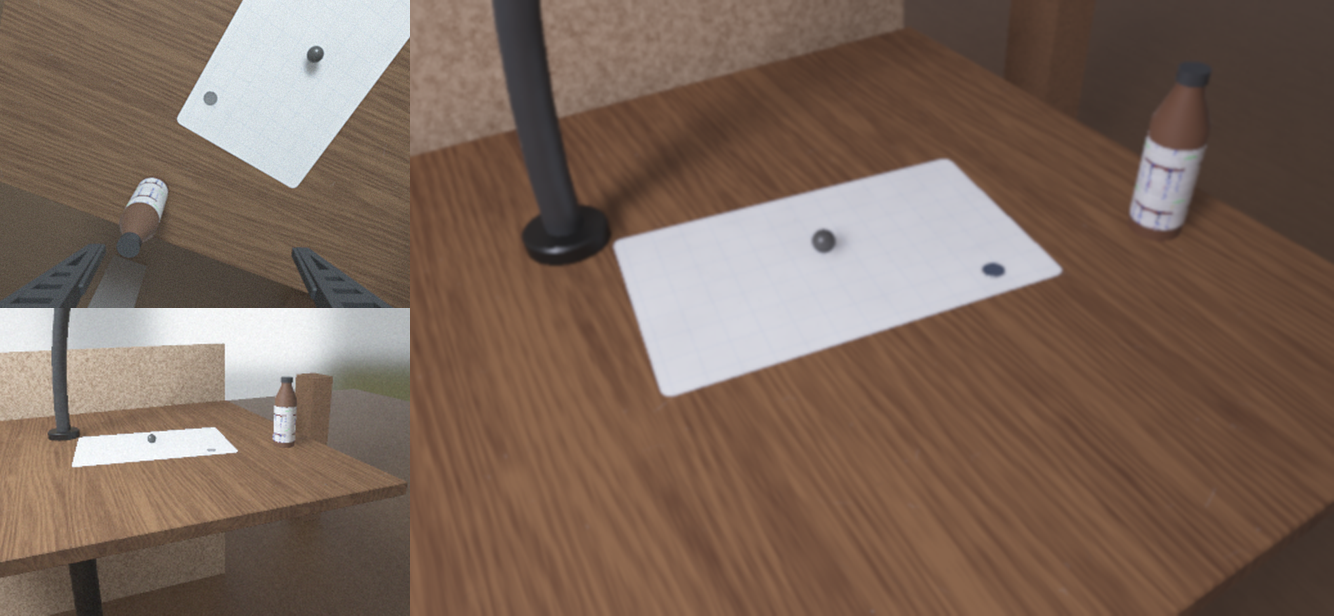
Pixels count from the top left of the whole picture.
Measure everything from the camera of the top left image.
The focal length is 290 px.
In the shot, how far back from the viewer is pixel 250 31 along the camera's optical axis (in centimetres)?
45.5

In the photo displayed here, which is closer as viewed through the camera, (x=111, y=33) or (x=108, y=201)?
(x=111, y=33)

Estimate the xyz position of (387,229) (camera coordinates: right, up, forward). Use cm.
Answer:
(35.7, -14.8, 56.0)

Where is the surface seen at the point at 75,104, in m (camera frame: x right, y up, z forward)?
(-0.224, 0.085, 0.496)

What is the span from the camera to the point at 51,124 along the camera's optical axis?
507 mm

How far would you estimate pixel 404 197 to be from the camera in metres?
0.539

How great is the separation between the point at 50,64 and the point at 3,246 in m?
1.600

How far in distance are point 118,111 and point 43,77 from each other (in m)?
0.134

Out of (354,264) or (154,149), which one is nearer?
(154,149)

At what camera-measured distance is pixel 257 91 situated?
1.585 ft

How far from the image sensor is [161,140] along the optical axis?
512 mm

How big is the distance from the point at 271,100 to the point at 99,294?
1.307m

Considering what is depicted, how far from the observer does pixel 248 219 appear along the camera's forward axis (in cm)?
55.8

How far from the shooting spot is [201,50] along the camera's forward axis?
46.5 centimetres

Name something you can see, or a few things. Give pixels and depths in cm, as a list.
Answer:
- coin [210,97]: 48.6 cm
- bottle [142,214]: 40.6 cm
- ball [315,54]: 44.0 cm

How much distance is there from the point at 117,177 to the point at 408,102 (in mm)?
528

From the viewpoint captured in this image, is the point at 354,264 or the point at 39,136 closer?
the point at 39,136

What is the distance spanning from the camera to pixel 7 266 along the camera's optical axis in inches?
65.61
